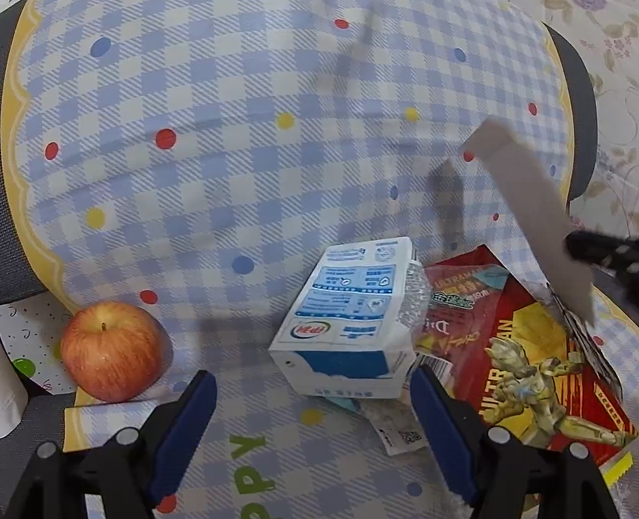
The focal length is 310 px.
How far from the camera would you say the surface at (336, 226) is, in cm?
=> 22.8cm
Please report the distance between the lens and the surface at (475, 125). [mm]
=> 240mm
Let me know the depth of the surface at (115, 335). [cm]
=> 17.3cm
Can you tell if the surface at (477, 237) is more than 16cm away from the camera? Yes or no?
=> yes
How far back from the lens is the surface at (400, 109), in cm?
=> 21.3cm
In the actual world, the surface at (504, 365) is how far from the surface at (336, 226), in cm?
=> 14.9cm
